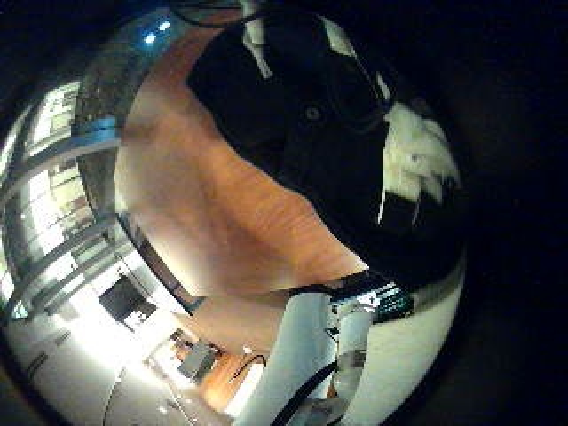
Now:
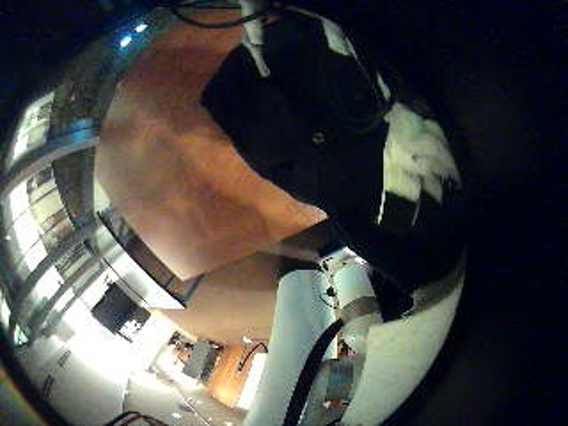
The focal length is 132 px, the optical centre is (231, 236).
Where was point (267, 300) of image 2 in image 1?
[273, 315]
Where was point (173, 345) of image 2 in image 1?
[173, 341]
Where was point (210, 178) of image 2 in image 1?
[227, 216]
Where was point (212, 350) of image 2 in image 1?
[210, 353]
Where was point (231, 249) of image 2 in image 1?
[241, 283]
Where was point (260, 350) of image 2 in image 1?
[258, 361]
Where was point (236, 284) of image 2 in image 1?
[245, 296]
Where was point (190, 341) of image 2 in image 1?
[191, 341]
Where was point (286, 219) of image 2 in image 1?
[301, 270]
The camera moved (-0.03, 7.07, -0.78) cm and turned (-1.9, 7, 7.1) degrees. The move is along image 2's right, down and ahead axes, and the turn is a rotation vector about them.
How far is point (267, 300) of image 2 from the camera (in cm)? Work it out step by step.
In image 1: (273, 315)
Lens distortion: too large to triangulate
Depth by eye ≈ 164.4 cm
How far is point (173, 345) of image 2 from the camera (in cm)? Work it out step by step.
In image 1: (173, 341)
Lens distortion: too large to triangulate
Depth by eye ≈ 554.1 cm
